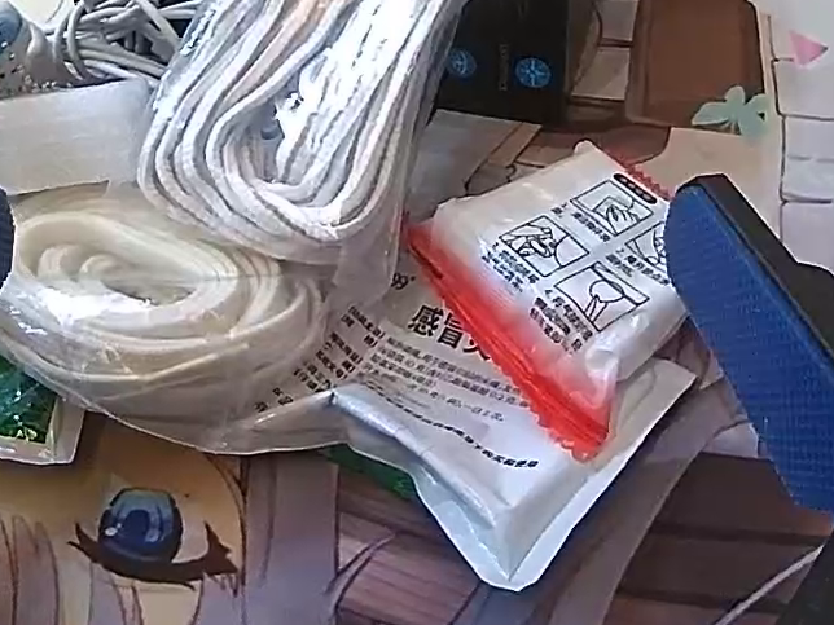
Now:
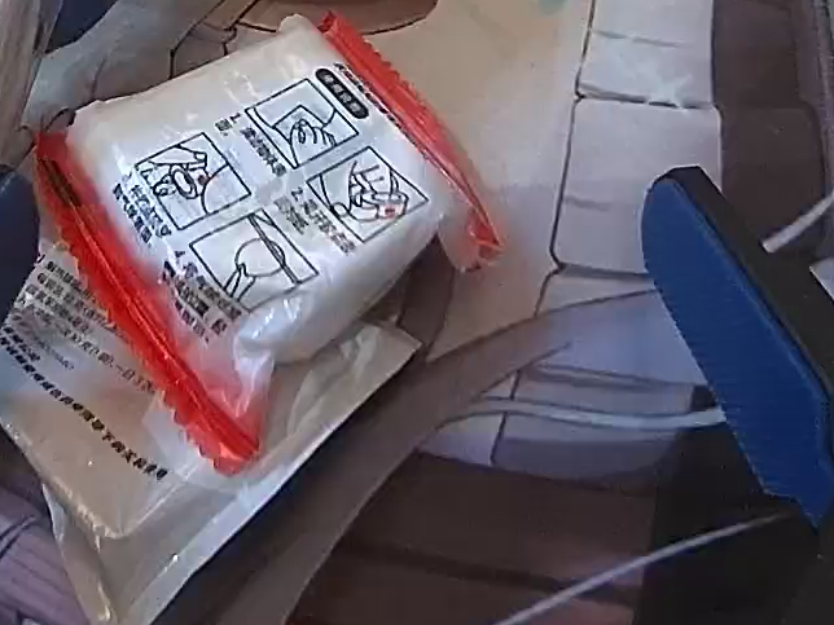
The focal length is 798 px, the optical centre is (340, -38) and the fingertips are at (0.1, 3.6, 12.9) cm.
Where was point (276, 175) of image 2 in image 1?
[603, 241]
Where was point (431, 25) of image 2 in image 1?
[667, 158]
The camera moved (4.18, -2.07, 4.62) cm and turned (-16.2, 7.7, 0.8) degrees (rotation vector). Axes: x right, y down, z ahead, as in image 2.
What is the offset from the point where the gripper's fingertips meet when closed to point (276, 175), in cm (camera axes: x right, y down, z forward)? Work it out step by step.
Match in image 1: (603, 241)
Lens distortion: too large to triangulate
Estimated depth ~ 11.6 cm
Right of the camera = (x - centre x) * depth / focal length = (276 - 340) * 11.6 / 798 = -0.9 cm
Down from the camera = (y - centre y) * depth / focal length = (175 - (-38)) * 11.6 / 798 = 3.1 cm
From the fingertips = (right, down, depth) - fingertips = (-0.9, 3.1, 11.6) - (0.1, 3.6, 12.9) = (-1.0, -0.5, -1.3) cm
Between the fingers? yes
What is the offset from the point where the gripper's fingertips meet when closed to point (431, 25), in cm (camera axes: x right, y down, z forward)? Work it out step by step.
Match in image 1: (667, 158)
Lens distortion: too large to triangulate
Estimated depth ~ 17.3 cm
Right of the camera = (x - centre x) * depth / focal length = (431 - 340) * 17.3 / 798 = 2.0 cm
Down from the camera = (y - centre y) * depth / focal length = (25 - (-38)) * 17.3 / 798 = 1.4 cm
From the fingertips = (right, down, depth) - fingertips = (2.0, 1.4, 17.3) - (0.1, 3.6, 12.9) = (1.9, -2.2, 4.4) cm
Between the fingers? no
